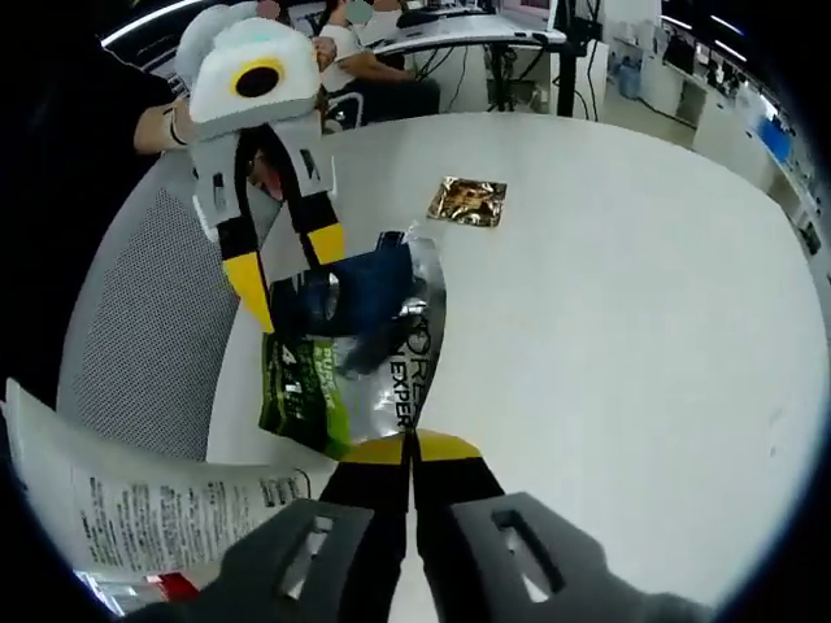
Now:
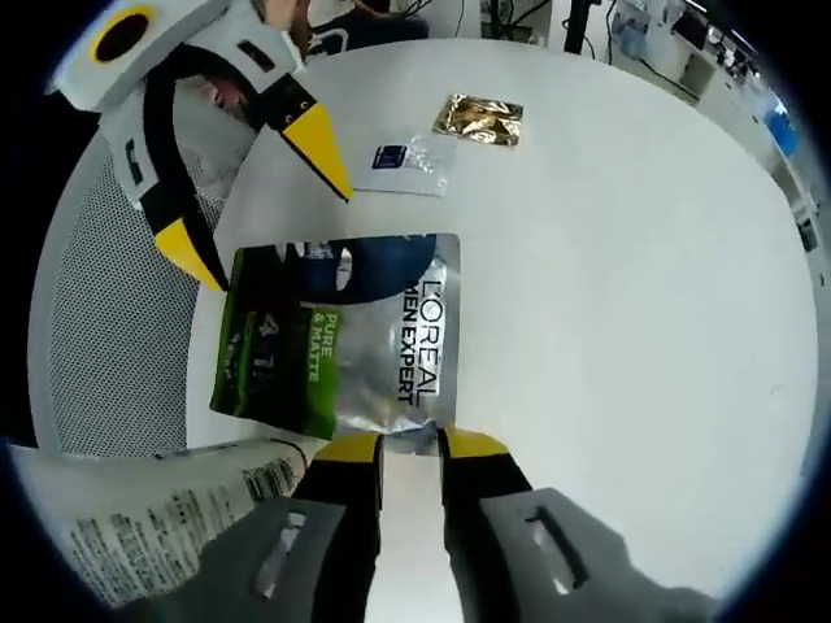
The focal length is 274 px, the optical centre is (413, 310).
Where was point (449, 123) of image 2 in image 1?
[441, 209]
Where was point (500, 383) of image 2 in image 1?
[473, 416]
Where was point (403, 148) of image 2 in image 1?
[401, 234]
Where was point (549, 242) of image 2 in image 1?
[517, 305]
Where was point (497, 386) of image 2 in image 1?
[471, 418]
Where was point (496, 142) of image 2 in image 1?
[480, 224]
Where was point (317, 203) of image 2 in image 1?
hidden
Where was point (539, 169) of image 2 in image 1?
[513, 244]
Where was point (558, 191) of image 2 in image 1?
[528, 261]
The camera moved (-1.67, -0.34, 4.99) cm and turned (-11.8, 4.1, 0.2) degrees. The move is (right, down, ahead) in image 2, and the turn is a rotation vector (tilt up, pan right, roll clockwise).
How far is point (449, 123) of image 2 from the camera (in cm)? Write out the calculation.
In image 1: (441, 209)
Lens distortion: too large to triangulate
Estimated depth: about 17.2 cm
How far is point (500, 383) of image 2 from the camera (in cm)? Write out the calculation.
In image 1: (473, 416)
Lens distortion: small
With the camera's turn undone = (473, 416) rotated by (11.8, -4.1, -0.2) degrees = (450, 354)
Disparity in x = 450 - 500 = -50 px
Pixels from centre = 450 - 413 = 37 px
Depth = (focal length * move right - pixels from centre * move ahead) / disparity = (274 * (-1.67) - 37 * 4.99) / (-50) = (-457.58 - 184.63) / (-50) = -642.21 / (-50) = 12.8 cm
